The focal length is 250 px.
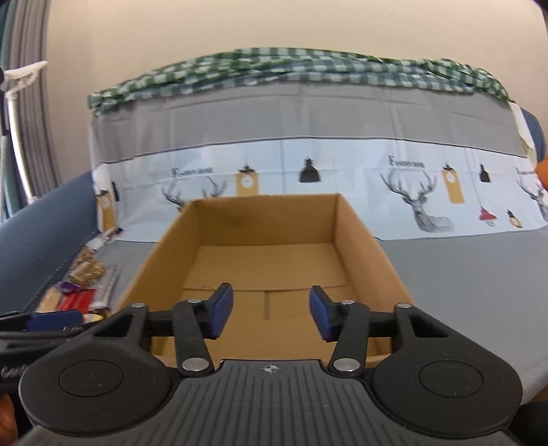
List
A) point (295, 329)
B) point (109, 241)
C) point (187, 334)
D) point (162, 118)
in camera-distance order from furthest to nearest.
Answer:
point (162, 118) → point (109, 241) → point (295, 329) → point (187, 334)

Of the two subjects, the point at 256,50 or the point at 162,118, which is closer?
the point at 162,118

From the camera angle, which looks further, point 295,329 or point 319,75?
point 319,75

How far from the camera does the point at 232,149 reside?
667 mm

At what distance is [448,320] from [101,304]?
0.578 metres

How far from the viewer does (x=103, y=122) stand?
0.612 meters

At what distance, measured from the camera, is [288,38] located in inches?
27.50

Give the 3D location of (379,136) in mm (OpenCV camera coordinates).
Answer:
(306, -265, 646)

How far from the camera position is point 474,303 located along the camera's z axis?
1.070 feet

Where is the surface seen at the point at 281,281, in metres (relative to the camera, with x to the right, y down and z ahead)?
(0.016, 0.083, 0.408)

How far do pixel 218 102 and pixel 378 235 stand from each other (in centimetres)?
54.9

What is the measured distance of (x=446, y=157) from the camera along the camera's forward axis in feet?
2.078

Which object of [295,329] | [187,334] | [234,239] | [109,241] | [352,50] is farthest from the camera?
[352,50]

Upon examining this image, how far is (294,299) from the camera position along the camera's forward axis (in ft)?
1.212

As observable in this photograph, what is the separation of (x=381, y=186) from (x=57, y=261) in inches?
32.42

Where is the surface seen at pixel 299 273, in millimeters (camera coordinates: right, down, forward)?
(47, 72, 421)

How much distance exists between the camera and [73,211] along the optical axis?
1.624 feet

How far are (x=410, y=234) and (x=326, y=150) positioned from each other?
0.310 m

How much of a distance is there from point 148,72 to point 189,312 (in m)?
0.924

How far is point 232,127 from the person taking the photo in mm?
657

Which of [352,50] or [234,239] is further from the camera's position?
[352,50]

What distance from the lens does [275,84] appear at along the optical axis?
0.630 meters

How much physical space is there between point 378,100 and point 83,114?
1.104m
